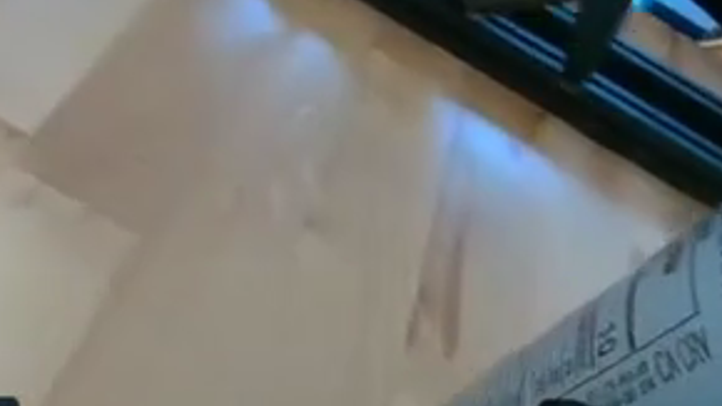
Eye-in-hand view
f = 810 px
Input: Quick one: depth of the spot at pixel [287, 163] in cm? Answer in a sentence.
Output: Relative to the camera, the spot at pixel [287, 163] sits at a depth of 30.3 centimeters.
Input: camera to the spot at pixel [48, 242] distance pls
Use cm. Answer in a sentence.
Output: The spot at pixel [48, 242] is at a depth of 22.6 centimeters.
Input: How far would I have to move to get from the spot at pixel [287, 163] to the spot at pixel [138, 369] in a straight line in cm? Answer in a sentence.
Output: As the crow flies, the spot at pixel [287, 163] to the spot at pixel [138, 369] is 11.2 centimeters.
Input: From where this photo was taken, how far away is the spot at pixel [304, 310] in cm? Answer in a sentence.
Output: Relative to the camera, the spot at pixel [304, 310] sits at a depth of 26.1 centimeters.
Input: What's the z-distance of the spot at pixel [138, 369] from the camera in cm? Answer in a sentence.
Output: The z-distance from the camera to the spot at pixel [138, 369] is 21.5 centimeters.
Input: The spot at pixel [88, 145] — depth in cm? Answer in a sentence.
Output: By my estimate, the spot at pixel [88, 145] is 25.9 centimeters from the camera.
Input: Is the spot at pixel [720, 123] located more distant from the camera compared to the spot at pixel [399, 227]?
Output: Yes
